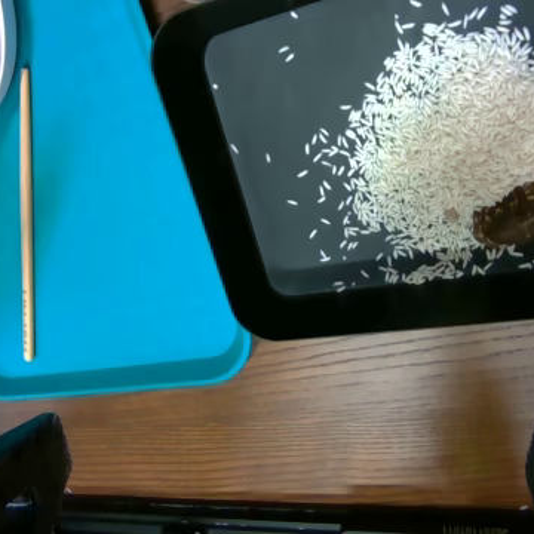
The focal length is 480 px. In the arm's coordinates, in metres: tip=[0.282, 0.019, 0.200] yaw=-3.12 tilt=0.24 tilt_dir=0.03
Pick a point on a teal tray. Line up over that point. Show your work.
Teal tray: at (140, 331)
Spot straight below the gripper: (384, 181)
Gap right in the picture ≈ -0.175 m
Gap up in the picture ≈ -0.130 m
Picture right, in the arm's axes = (cos(yaw), sin(yaw)) = (cos(-3.12), sin(-3.12)) = (-1.000, -0.022)
Picture up, in the arm's axes = (-sin(yaw), cos(yaw)) = (0.022, -1.000)
Move = gap right × picture right + gap up × picture up = -0.175 × (-1.000, -0.022) + (-0.130) × (0.022, -1.000) = (0.172, 0.134) m
New position = tip + move = (0.282, 0.019) + (0.172, 0.134) = (0.454, 0.153) m
Length of the move = √(0.172² + 0.134²) = 0.218 m
Lined up already (within 0.02 m)? 0.218 ≥ 0.02, so no
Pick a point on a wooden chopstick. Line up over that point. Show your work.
Wooden chopstick: at (24, 79)
Spot straight below the gripper: (384, 181)
Gap right in the picture ≈ -0.230 m
Gap up in the picture ≈ 0.051 m
Picture right, in the arm's axes = (cos(yaw), sin(yaw)) = (cos(-3.12), sin(-3.12)) = (-1.000, -0.022)
Picture up, in the arm's axes = (-sin(yaw), cos(yaw)) = (0.022, -1.000)
Move = gap right × picture right + gap up × picture up = -0.230 × (-1.000, -0.022) + 0.051 × (0.022, -1.000) = (0.231, -0.046) m
New position = tip + move = (0.282, 0.019) + (0.231, -0.046) = (0.513, -0.027) m
Length of the move = √(0.231² + (-0.046)²) = 0.236 m
Lined up already (within 0.02 m)? 0.236 ≥ 0.02, so no
